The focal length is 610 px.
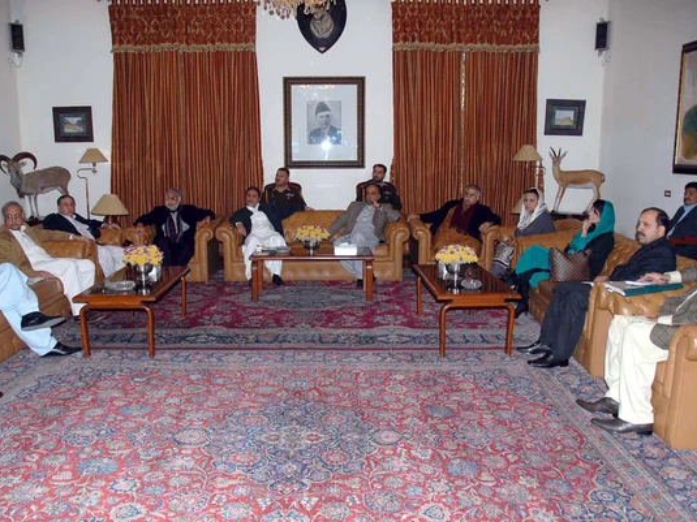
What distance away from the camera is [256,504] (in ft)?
10.2

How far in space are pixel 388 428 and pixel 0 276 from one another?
3.45 metres

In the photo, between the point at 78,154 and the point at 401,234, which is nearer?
the point at 401,234

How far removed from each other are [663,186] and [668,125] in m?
0.73

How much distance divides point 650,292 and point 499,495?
2150 mm

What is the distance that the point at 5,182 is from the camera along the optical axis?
850 cm

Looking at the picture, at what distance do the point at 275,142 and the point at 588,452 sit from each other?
689cm

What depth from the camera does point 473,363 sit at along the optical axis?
16.5 feet

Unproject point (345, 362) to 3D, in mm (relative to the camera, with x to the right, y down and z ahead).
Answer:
(-22, 837, 5028)

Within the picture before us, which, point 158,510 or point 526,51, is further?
point 526,51

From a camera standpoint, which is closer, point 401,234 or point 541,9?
point 401,234

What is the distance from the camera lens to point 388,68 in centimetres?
912

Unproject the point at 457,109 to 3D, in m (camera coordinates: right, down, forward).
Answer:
(1.64, -2.26, 9.18)

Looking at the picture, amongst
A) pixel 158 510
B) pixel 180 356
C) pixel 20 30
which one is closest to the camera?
pixel 158 510

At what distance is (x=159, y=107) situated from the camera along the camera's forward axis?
29.8 ft

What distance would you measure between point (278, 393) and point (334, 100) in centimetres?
583

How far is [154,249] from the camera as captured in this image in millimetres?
5760

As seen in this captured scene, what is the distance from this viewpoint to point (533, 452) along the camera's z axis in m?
3.62

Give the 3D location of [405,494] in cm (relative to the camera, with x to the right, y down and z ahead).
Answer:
(30, 122, 319)

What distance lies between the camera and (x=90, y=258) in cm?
675

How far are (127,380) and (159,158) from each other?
5312 millimetres

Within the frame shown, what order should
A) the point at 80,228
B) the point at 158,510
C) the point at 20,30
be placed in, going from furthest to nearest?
the point at 20,30, the point at 80,228, the point at 158,510

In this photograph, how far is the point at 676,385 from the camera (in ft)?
11.6
